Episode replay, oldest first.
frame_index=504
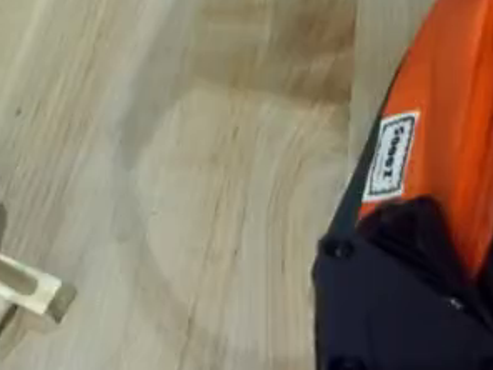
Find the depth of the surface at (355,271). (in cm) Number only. 13.6
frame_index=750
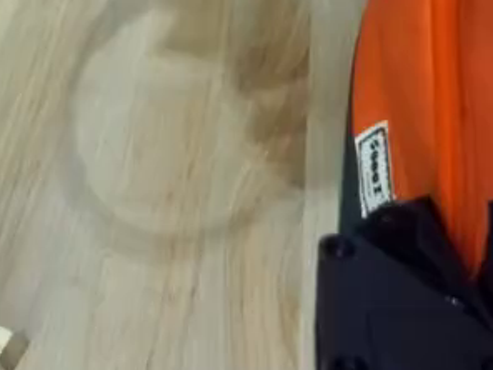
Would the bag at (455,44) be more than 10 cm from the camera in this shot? yes
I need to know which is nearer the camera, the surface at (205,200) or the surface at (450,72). surface at (450,72)
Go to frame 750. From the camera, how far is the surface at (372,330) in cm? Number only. 11.6
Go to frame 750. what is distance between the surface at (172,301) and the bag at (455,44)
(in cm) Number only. 16.5
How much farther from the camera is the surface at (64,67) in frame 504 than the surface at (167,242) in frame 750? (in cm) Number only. 6.0
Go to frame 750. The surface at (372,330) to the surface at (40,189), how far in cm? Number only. 23.2
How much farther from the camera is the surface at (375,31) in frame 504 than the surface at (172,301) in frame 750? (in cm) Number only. 4.6
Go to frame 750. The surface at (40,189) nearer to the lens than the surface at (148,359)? no
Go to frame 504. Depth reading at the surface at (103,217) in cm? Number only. 29.5
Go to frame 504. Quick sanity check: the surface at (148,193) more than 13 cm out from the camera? yes
